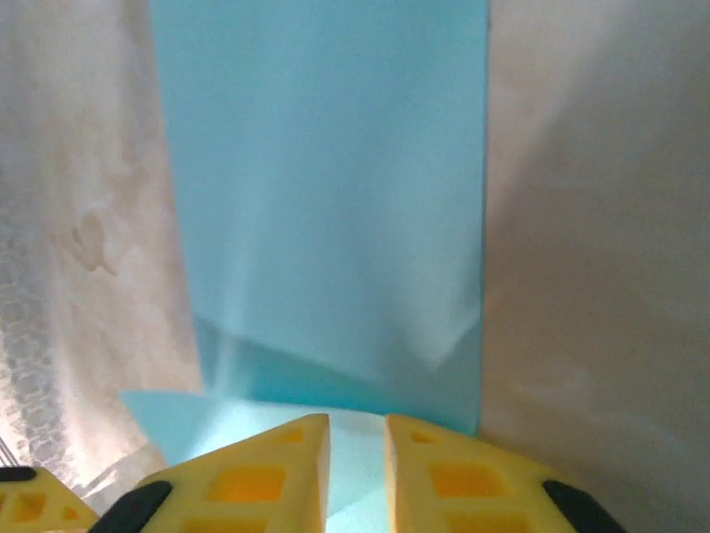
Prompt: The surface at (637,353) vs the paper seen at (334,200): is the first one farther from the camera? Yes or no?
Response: No.

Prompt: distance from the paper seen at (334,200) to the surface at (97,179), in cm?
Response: 13.0 cm or so.

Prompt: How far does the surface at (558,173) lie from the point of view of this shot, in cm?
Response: Looks like 6.5 cm.

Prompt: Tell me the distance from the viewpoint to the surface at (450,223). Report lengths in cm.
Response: Somewhere near 7.8 cm.

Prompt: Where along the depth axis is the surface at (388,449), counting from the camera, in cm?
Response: Roughly 8.5 cm from the viewpoint.

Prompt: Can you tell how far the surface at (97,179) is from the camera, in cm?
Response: It's about 17.5 cm away.

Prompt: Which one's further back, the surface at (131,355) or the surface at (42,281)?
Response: It's the surface at (42,281).

